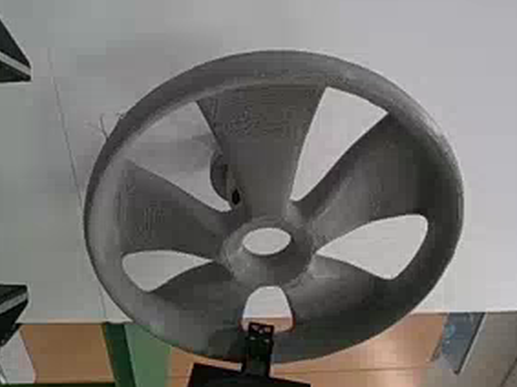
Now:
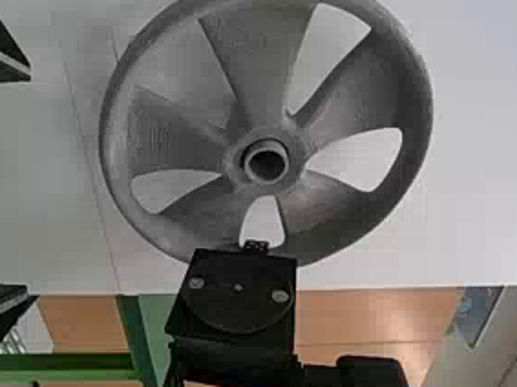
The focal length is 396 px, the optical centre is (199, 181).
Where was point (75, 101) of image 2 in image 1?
[67, 136]
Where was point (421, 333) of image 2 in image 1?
[405, 361]
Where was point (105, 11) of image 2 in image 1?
[97, 55]
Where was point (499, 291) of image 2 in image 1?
[481, 317]
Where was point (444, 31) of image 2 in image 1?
[409, 78]
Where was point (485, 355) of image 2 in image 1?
[470, 382]
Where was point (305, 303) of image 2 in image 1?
hidden
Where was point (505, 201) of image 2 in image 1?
[473, 232]
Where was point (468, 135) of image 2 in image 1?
hidden
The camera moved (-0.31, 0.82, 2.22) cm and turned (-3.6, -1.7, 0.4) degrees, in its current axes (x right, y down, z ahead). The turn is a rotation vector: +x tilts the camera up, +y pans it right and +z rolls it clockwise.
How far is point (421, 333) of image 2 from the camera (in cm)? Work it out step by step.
Match in image 1: (405, 361)
Lens distortion: small
With the camera's turn undone = (405, 361) rotated by (3.6, 1.7, -0.4) degrees = (416, 333)
Disparity in x = 416 − 421 = -5 px, too small to triangulate
Estimated depth ≈ 147.5 cm
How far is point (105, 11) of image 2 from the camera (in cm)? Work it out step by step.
Match in image 1: (97, 55)
Lens distortion: small
With the camera's turn undone = (97, 55) rotated by (3.6, 1.7, -0.4) degrees = (106, 29)
Disparity in y = 29 − 11 = 18 px
Pixels from centre = 29 − 181 = -152 px
Depth = (focal length × move down − pixels from centre × move ahead) ÷ disparity = (396 × 0.82 − (-152) × 2.22) ÷ 18 = (324.72 − (-337.44)) ÷ 18 = 662.16 ÷ 18 = 36.8 cm
